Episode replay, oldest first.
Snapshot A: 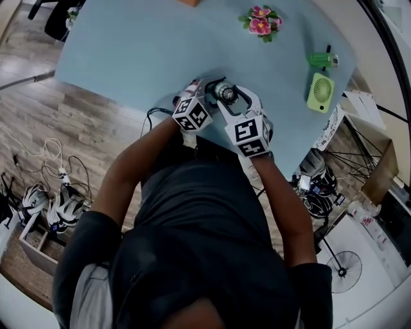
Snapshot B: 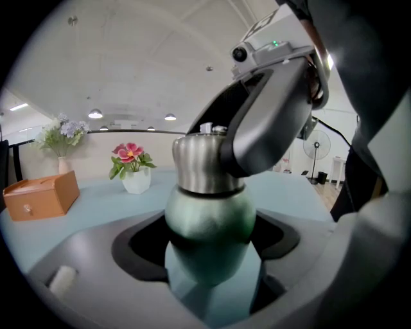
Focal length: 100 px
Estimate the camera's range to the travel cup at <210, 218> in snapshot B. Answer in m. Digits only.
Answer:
0.07
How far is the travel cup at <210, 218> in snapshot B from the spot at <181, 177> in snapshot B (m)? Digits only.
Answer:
0.04
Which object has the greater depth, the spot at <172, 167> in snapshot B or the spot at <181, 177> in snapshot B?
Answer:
spot at <172, 167> in snapshot B
